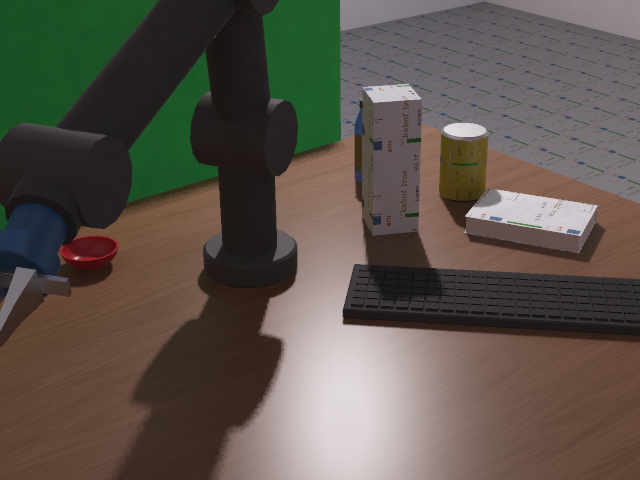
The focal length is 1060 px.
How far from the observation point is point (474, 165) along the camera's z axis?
5.419ft

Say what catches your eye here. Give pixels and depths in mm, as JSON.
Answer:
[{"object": "box", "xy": [391, 158], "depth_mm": 1526}, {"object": "book", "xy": [531, 220], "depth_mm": 1550}]

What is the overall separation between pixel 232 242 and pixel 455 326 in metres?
0.325

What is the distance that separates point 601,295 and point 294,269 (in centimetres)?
41.1

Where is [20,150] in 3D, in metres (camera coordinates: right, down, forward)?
(-0.311, -0.093, 1.102)

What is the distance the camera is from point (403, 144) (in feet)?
4.986

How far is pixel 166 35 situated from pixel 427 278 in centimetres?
48.3

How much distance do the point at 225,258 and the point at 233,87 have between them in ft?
0.796

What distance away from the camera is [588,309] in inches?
52.47

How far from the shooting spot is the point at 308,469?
3.539 feet

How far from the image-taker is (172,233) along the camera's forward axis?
62.67 inches

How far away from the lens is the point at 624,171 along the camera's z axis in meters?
3.637

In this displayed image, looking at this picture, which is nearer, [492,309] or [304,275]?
[492,309]

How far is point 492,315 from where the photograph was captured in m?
1.328

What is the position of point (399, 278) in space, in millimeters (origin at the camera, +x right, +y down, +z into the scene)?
(107, 52, 1421)

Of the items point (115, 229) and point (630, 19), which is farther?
point (630, 19)

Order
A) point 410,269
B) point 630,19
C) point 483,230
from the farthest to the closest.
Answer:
point 630,19, point 483,230, point 410,269

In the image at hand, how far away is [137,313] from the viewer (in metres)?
1.374
